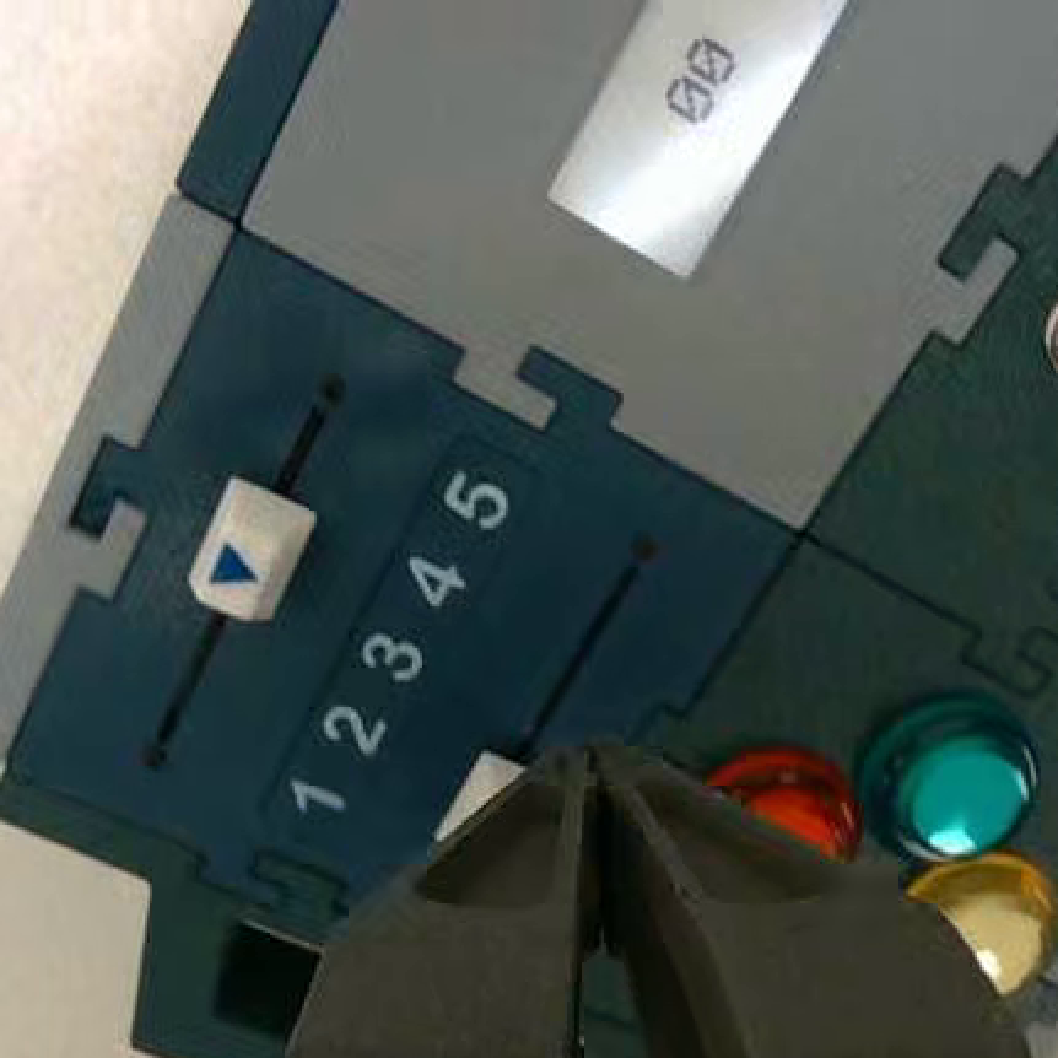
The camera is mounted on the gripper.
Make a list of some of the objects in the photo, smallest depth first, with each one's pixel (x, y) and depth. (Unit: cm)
1. small digital display: [695, 92]; 15.2 cm
2. green button: [956, 779]; 18.4 cm
3. red button: [801, 794]; 18.6 cm
4. yellow button: [1002, 907]; 19.5 cm

